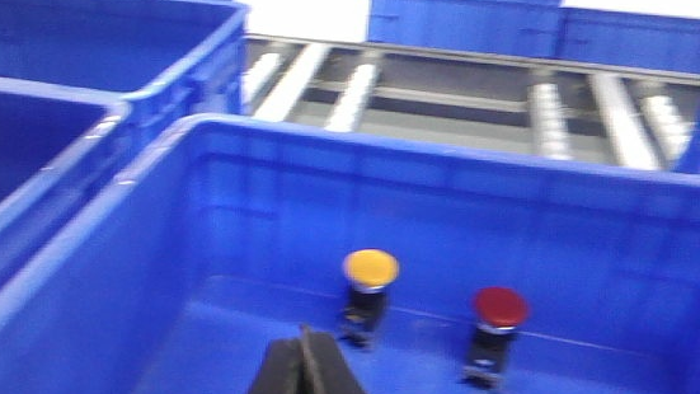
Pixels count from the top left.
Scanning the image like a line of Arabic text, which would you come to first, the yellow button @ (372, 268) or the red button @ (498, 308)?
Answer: the red button
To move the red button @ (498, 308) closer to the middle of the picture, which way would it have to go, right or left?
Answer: left
